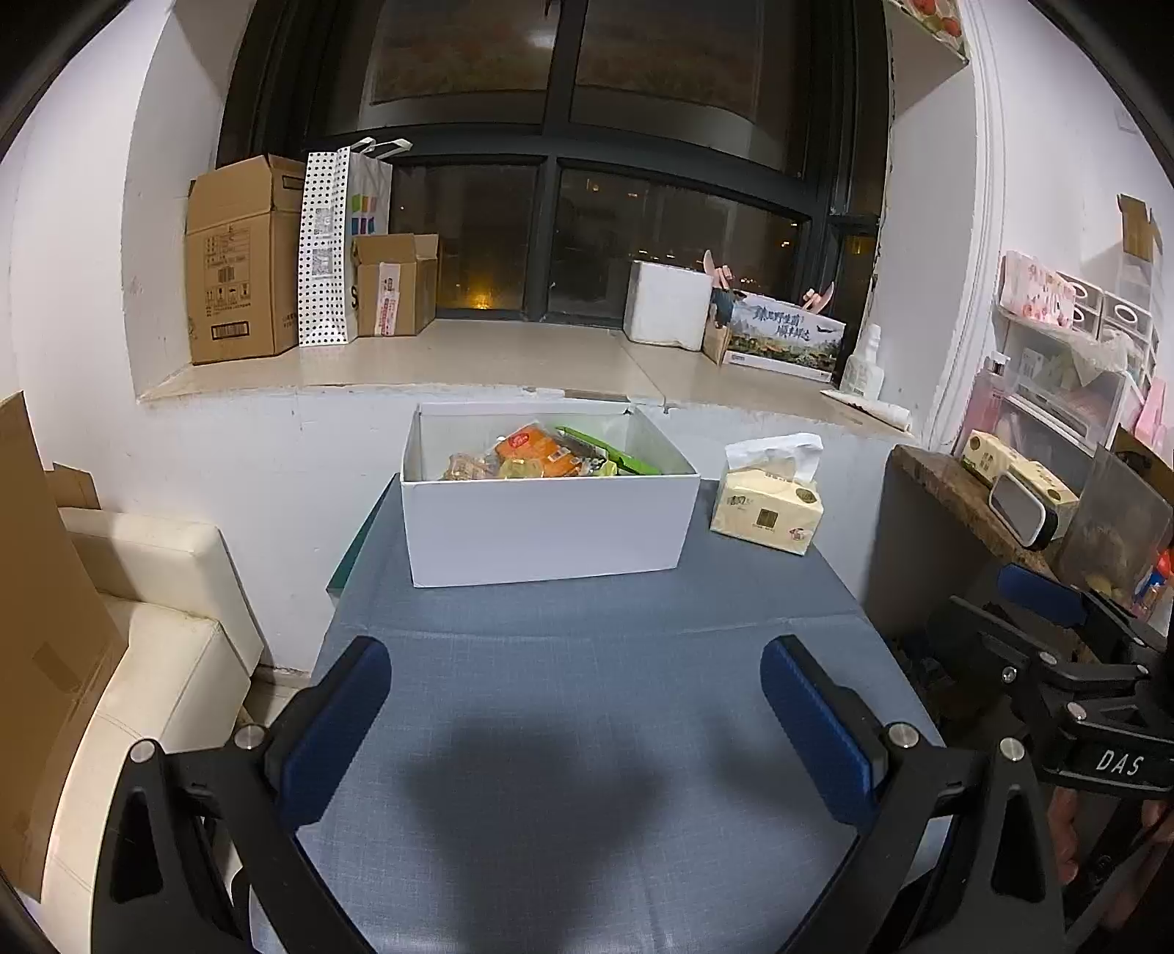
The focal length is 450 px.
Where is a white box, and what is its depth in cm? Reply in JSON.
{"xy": [548, 528], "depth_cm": 42.1}
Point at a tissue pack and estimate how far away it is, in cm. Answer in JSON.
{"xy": [764, 508], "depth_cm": 52.6}
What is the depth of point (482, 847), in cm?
22.6
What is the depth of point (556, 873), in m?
0.216
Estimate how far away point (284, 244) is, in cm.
58.4
